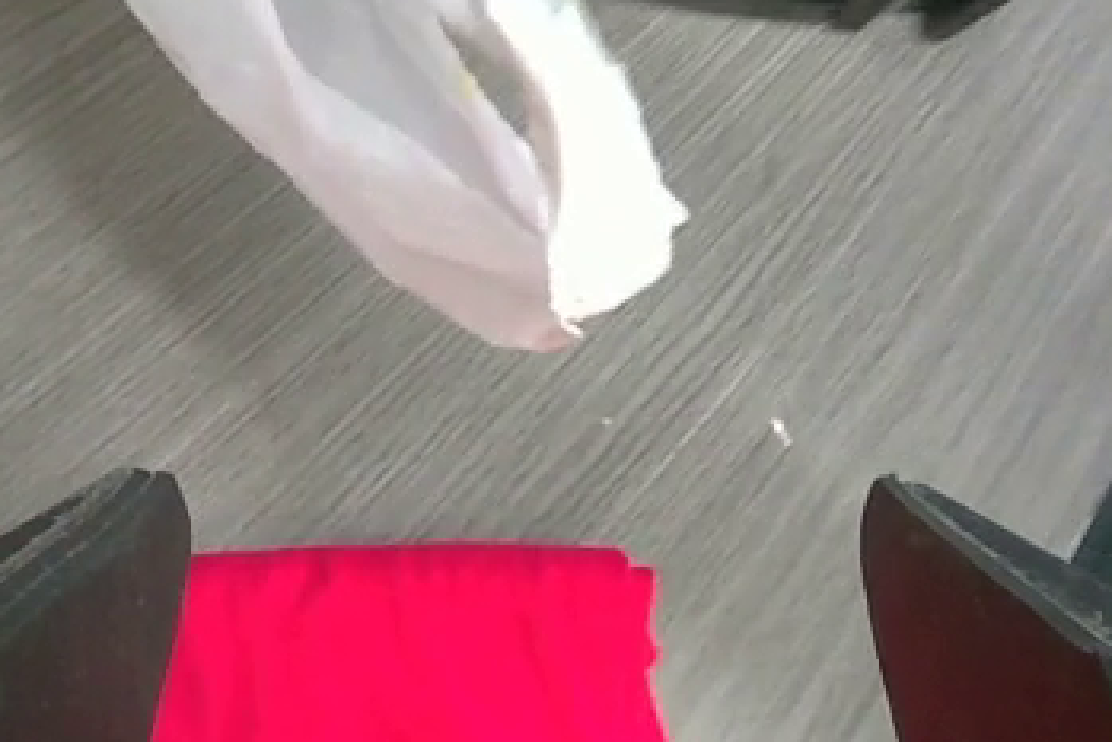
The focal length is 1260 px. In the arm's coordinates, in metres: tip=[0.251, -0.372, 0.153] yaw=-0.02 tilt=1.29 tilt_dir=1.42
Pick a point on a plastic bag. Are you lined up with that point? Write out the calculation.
Plastic bag: at (444, 202)
Going straight down, the gripper lands at: (282, 649)
Offset right in the image ≈ -0.005 m (measured in the arm's xy plane; from this camera angle, the point appears right of the landing spot)
Offset up in the image ≈ 0.050 m
Image right, in the arm's axes = (cos(yaw), sin(yaw)) = (cos(-0.02), sin(-0.02)) = (1.000, -0.020)
Image up, in the arm's axes = (-sin(yaw), cos(yaw)) = (0.020, 1.000)
Move = offset right × image right + offset up × image up = -0.005 × (1.000, -0.020) + 0.050 × (0.020, 1.000) = (-0.004, 0.050) m
Target = tip + move = (0.251, -0.372) + (-0.004, 0.050) = (0.247, -0.322) m
Distance to move = √((-0.004)² + 0.050²) = 0.050 m
Lined up (within 0.02 m)? 0.050 ≥ 0.02, so no
